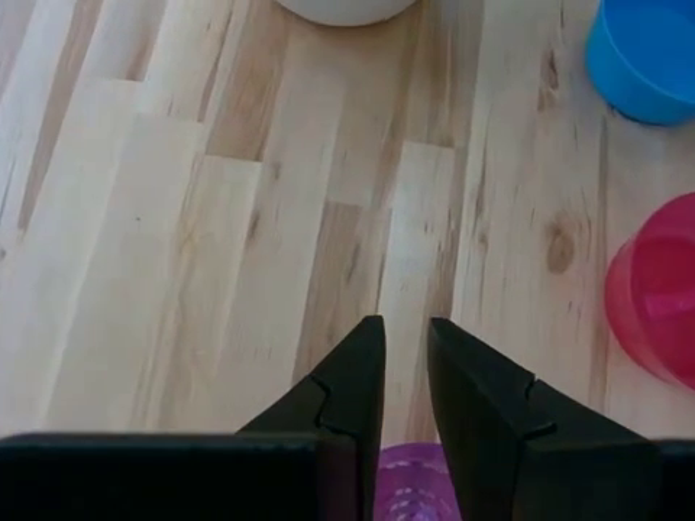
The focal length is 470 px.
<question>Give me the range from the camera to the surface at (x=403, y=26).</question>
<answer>33.1 centimeters</answer>
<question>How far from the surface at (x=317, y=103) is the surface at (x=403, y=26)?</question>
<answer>8.6 centimeters</answer>
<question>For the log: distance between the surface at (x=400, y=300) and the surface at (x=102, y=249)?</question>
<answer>18.5 centimeters</answer>
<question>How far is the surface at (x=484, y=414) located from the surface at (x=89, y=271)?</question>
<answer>28.3 centimeters</answer>
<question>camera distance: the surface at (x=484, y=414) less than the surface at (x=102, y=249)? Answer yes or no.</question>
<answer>yes</answer>
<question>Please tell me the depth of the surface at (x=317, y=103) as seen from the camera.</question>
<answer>31.6 centimeters</answer>
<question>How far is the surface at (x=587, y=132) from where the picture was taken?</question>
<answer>31.1 centimeters</answer>
